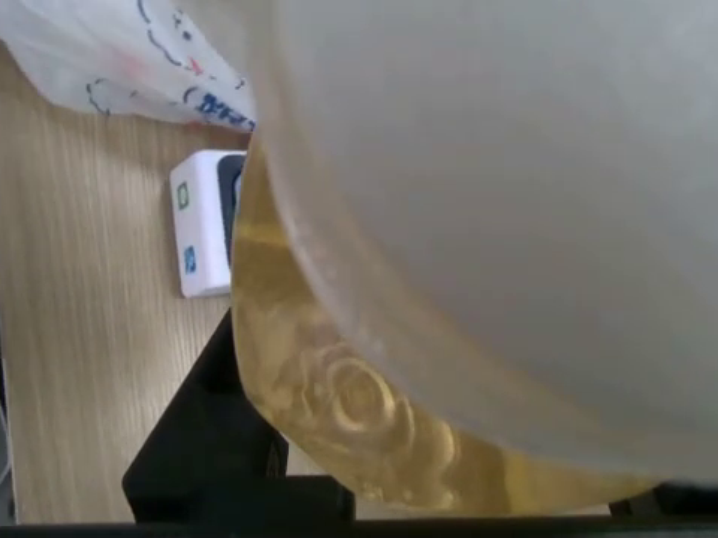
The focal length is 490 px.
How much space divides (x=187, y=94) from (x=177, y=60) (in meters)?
0.03

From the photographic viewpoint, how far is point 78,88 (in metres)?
0.33

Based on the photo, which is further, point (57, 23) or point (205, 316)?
point (205, 316)

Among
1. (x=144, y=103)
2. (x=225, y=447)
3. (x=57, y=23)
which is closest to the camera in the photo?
(x=225, y=447)

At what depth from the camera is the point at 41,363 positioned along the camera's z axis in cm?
31.0

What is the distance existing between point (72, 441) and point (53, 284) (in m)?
0.10

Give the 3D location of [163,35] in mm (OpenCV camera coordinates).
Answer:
(-114, -137, 291)

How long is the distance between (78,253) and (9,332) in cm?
6.1

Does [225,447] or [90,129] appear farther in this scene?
[90,129]

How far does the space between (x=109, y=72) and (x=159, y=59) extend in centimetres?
4.4

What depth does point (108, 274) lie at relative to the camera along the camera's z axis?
33.6 cm

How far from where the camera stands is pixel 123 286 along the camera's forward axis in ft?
1.12

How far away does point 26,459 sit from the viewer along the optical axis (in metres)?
0.30

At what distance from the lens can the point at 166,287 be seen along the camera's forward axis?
355 mm

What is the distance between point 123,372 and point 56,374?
0.124 feet

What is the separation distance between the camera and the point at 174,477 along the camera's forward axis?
0.07m

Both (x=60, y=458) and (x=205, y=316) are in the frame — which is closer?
(x=60, y=458)

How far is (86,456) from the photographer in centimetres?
31.6

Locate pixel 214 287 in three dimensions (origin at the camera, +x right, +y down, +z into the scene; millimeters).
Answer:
(-93, 12, 325)

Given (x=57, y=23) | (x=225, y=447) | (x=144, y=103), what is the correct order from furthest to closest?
(x=144, y=103), (x=57, y=23), (x=225, y=447)

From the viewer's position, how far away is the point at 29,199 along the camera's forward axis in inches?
12.52

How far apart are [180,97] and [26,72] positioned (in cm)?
9.4

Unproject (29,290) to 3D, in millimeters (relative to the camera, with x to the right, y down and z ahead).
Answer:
(-203, 13, 312)
